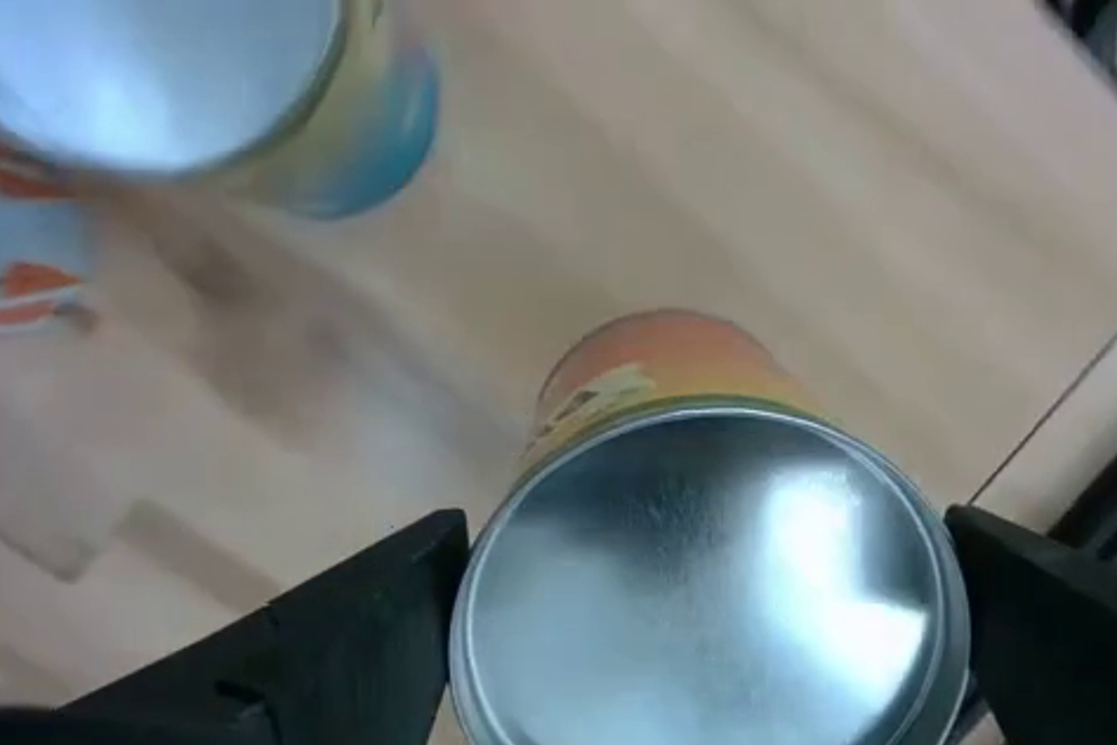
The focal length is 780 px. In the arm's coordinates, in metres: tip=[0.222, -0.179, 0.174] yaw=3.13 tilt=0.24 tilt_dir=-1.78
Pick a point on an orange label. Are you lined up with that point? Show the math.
Orange label: at (670, 354)
Going straight down, the gripper lands at: (725, 557)
Offset right in the image: about -0.007 m
Offset up in the image: about 0.029 m
Image right, in the arm's axes = (cos(yaw), sin(yaw)) = (cos(3.13), sin(3.13)) = (-1.000, 0.012)
Image up, in the arm's axes = (-sin(yaw), cos(yaw)) = (-0.012, -1.000)
Move = offset right * image right + offset up * image up = -0.007 * (-1.000, 0.012) + 0.029 * (-0.012, -1.000) = (0.007, -0.029) m
New position = tip + move = (0.222, -0.179) + (0.007, -0.029) = (0.229, -0.208) m
Length of the move = sqrt(0.007^2 + (-0.029)^2) = 0.030 m
Lined up (within 0.02 m)? 0.030 >= 0.02, so no
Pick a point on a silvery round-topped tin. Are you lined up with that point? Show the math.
Silvery round-topped tin: at (142, 86)
Going straight down, the gripper lands at: (725, 557)
Offset right in the image: about -0.094 m
Offset up in the image: about 0.072 m
Image right, in the arm's axes = (cos(yaw), sin(yaw)) = (cos(3.13), sin(3.13)) = (-1.000, 0.012)
Image up, in the arm's axes = (-sin(yaw), cos(yaw)) = (-0.012, -1.000)
Move = offset right * image right + offset up * image up = -0.094 * (-1.000, 0.012) + 0.072 * (-0.012, -1.000) = (0.093, -0.073) m
New position = tip + move = (0.222, -0.179) + (0.093, -0.073) = (0.315, -0.252) m
Length of the move = sqrt(0.093^2 + (-0.073)^2) = 0.118 m
Lined up (within 0.02 m)? 0.118 >= 0.02, so no
